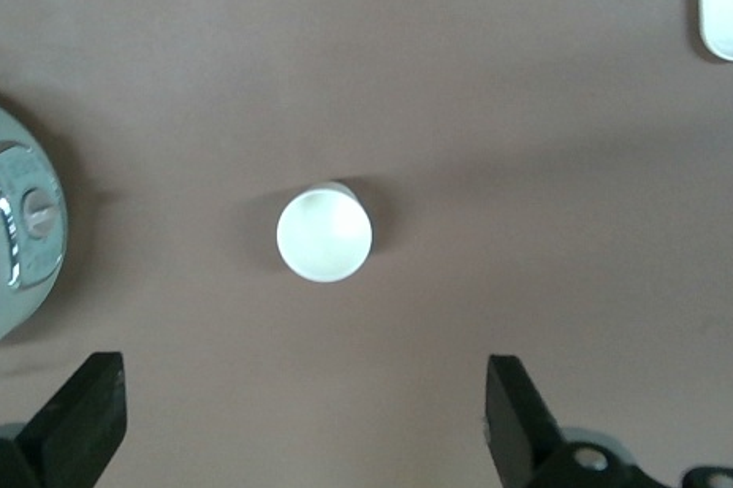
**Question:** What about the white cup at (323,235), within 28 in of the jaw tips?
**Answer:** yes

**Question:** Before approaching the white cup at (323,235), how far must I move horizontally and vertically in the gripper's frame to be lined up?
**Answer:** left: 0.3 in / down: 1.3 in

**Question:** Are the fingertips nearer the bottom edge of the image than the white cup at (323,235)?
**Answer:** yes

